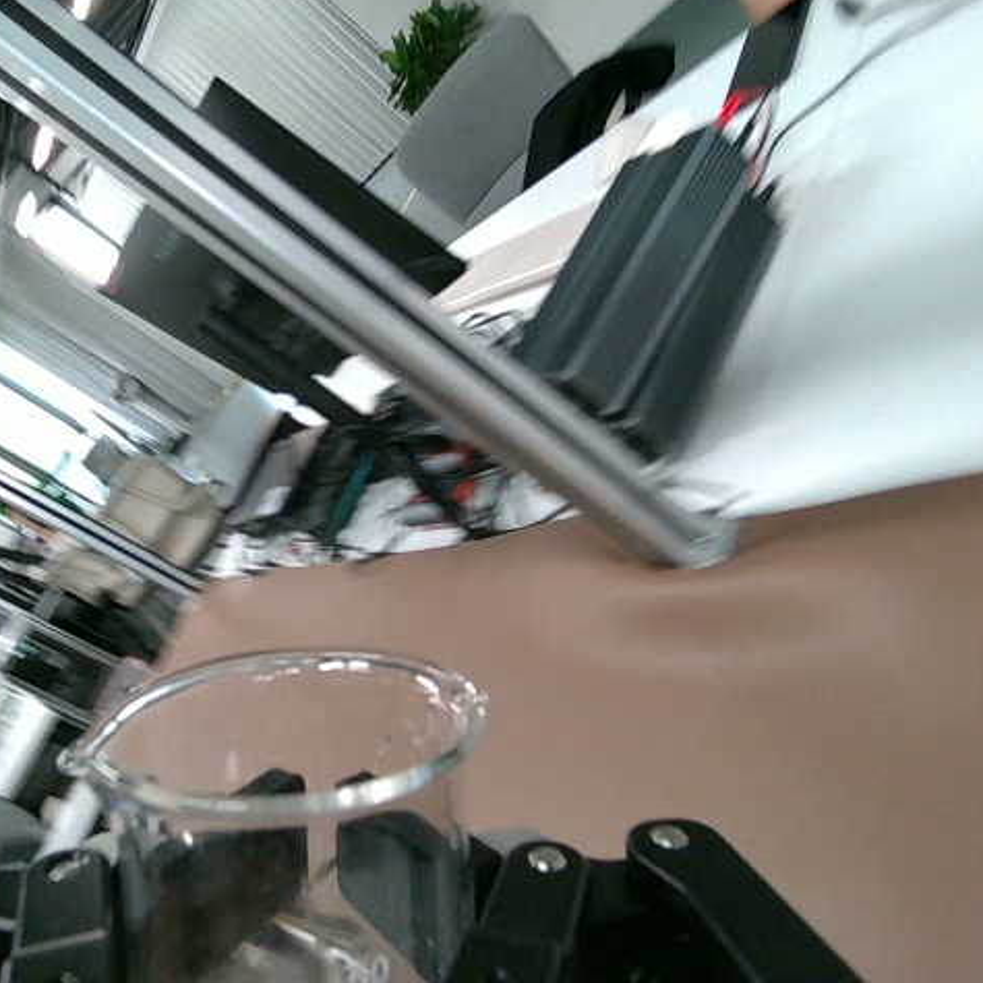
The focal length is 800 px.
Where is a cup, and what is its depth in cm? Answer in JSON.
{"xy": [313, 857], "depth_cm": 10.2}
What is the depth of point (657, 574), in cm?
56.0
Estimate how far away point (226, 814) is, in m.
0.099
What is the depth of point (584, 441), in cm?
49.5
